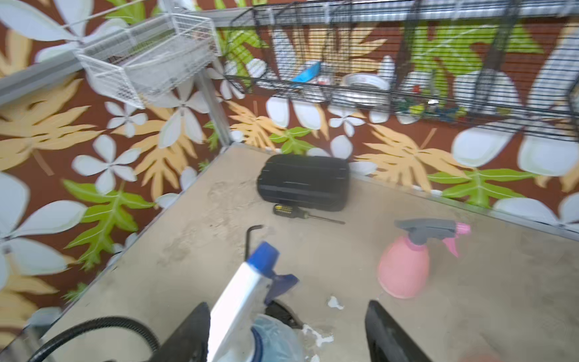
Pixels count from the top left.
Q1. Is the surface at (x=321, y=204) or is the surface at (x=408, y=344) the farther one from the camera?
A1. Farther: the surface at (x=321, y=204)

Q2. Is the surface at (x=487, y=287) less than 20 centimeters from the camera?
A2. no

Q3. how far away is the surface at (x=73, y=309) from the camera in this shot
A3. I'd estimate 53.2 centimeters.

Q4. What distance is the surface at (x=230, y=31) from the camera at?
A4. 59.6 centimeters, roughly.

Q5. Between the surface at (x=123, y=85) and the surface at (x=230, y=31), what's the distance?
A5. 29.1 centimeters

Q6. Where along the depth axis is the surface at (x=123, y=85), counting from the camera?
A6. I'd say 47.0 centimeters.

Q7. Report the depth value at the surface at (x=63, y=110).
A7. Its depth is about 48.5 centimeters.

